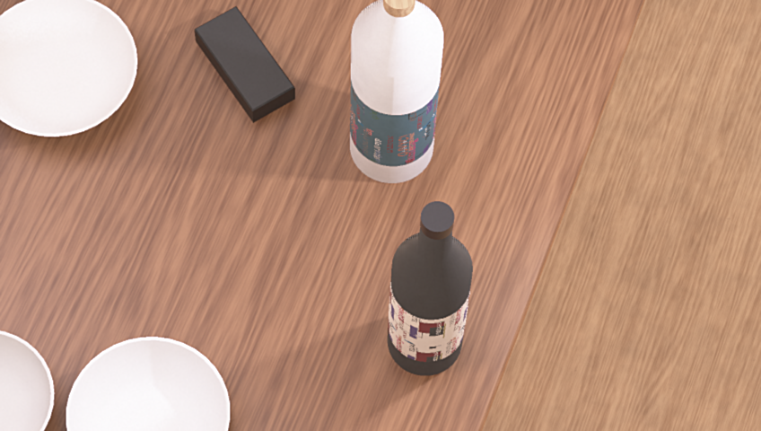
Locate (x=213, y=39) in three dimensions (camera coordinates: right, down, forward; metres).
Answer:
(-0.177, -0.187, 2.312)

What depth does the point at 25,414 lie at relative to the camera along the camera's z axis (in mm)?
2159

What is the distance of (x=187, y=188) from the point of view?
2.271m

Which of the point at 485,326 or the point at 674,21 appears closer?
the point at 485,326

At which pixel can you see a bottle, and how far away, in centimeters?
(394, 89), 208.9 centimeters

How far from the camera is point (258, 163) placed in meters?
2.285

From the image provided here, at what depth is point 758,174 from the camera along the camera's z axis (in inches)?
125.49

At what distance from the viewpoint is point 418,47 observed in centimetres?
205.3

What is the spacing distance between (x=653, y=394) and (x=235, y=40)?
1004mm

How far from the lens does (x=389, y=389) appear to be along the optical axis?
2183mm

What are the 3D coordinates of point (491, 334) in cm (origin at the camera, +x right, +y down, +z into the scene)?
(11.2, 12.0, 221.0)

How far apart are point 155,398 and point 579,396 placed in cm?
100.5

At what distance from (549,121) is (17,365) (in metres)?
0.611

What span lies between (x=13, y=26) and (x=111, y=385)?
0.418 meters

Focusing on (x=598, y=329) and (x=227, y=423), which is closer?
(x=227, y=423)

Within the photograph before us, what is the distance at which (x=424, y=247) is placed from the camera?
1965 mm

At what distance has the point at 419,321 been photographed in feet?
6.763

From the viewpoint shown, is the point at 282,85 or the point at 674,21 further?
the point at 674,21
